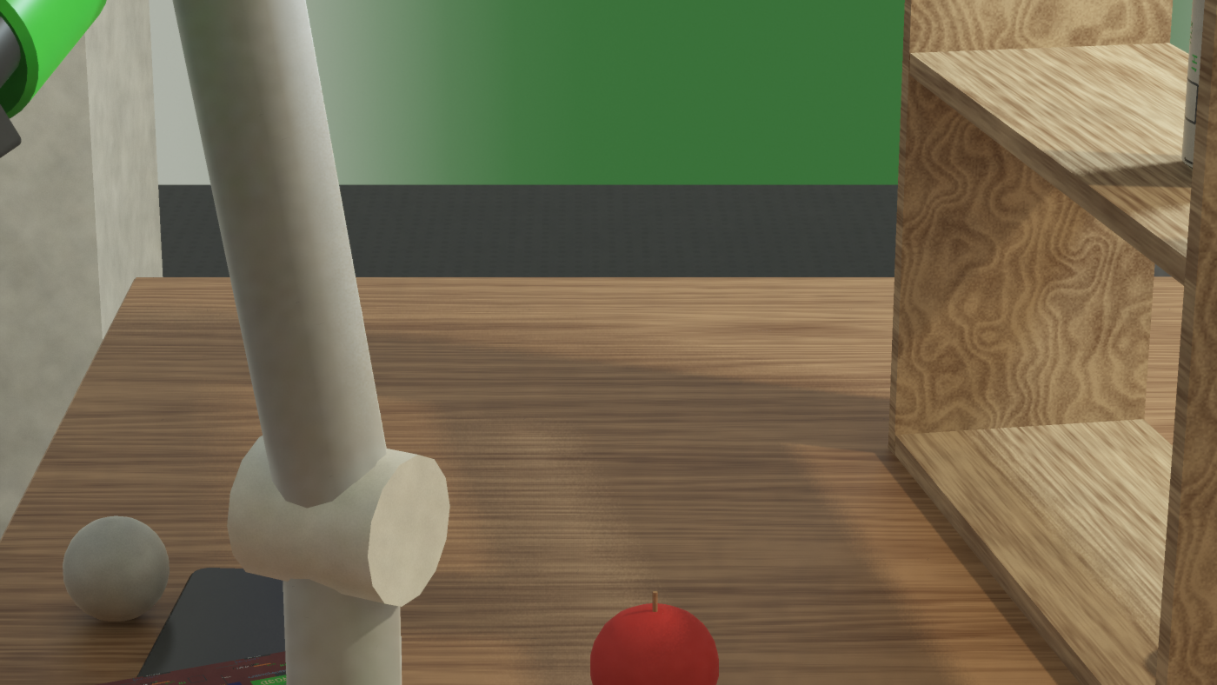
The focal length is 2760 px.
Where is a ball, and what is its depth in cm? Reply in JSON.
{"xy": [116, 568], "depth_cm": 146.1}
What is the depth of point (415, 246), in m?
5.519
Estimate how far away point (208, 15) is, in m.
1.081
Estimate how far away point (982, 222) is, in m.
1.700
